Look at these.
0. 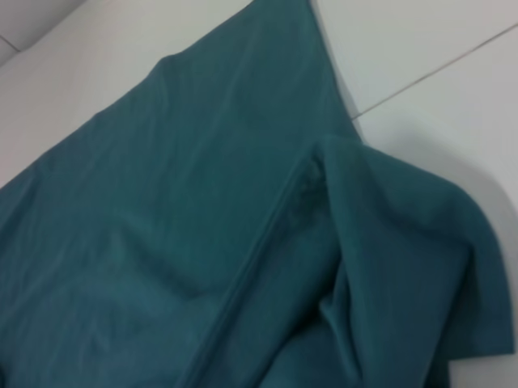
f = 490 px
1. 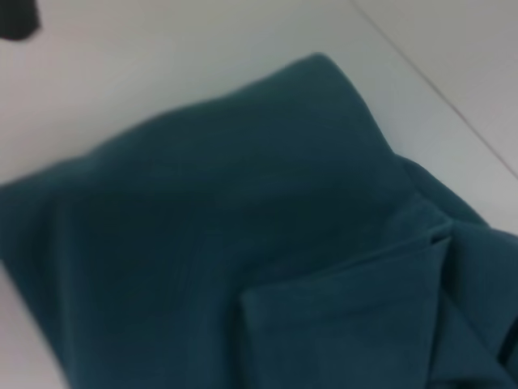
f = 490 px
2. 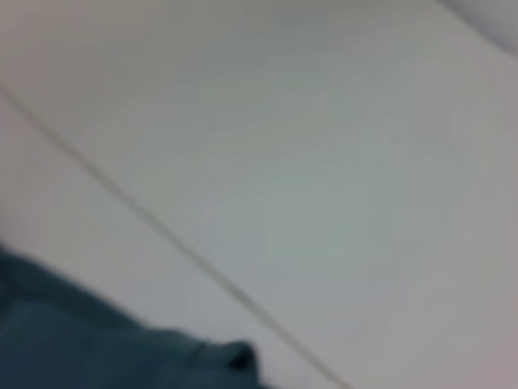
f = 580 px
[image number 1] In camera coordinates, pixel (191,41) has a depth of fifteen inches.
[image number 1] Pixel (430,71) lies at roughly sixteen inches from the camera.
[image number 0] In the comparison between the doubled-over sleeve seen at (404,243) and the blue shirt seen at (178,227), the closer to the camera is the doubled-over sleeve.
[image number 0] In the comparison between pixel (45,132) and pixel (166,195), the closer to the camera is pixel (166,195).
